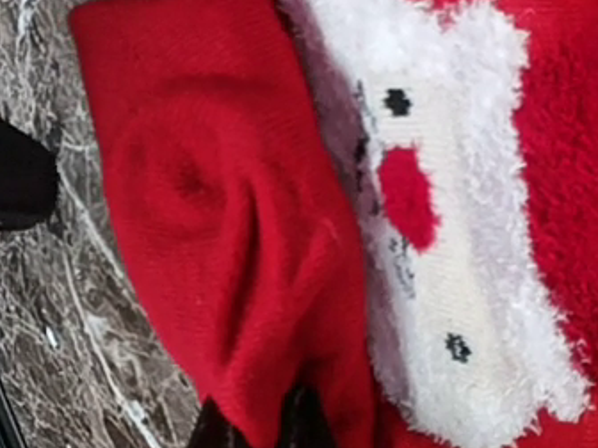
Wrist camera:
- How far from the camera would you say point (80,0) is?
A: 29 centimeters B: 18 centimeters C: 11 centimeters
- C: 11 centimeters
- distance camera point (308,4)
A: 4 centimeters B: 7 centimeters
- B: 7 centimeters
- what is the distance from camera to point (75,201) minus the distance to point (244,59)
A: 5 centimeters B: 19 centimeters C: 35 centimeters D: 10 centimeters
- A: 5 centimeters
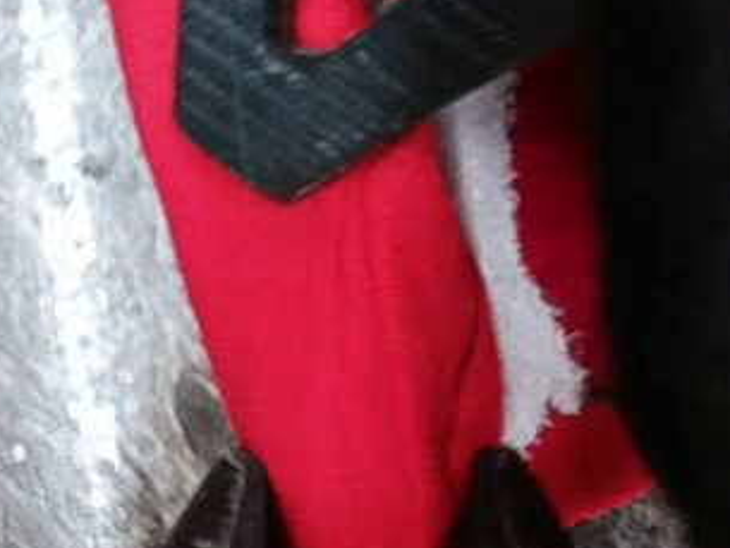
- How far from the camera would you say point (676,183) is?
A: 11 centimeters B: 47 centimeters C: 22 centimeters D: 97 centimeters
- A: 11 centimeters
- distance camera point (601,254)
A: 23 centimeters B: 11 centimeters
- B: 11 centimeters
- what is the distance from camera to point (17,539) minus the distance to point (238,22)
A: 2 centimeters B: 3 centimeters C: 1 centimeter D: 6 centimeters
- B: 3 centimeters
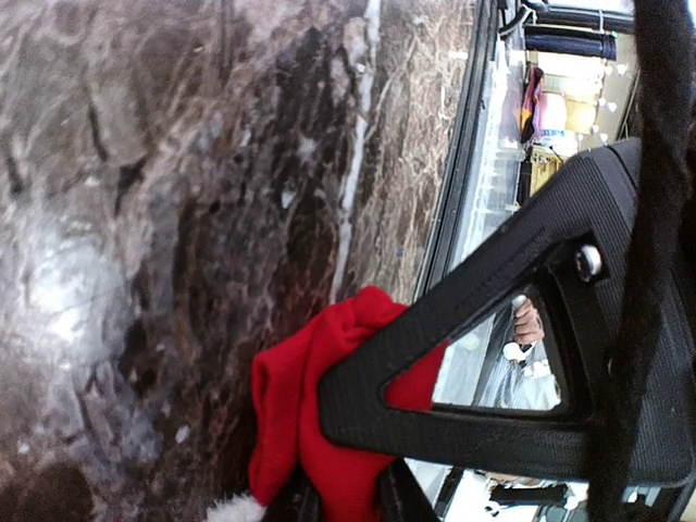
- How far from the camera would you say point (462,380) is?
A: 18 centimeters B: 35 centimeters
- B: 35 centimeters
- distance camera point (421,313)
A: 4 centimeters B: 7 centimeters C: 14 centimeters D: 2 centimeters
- B: 7 centimeters
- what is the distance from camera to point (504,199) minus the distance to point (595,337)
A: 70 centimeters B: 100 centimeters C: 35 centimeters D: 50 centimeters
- C: 35 centimeters
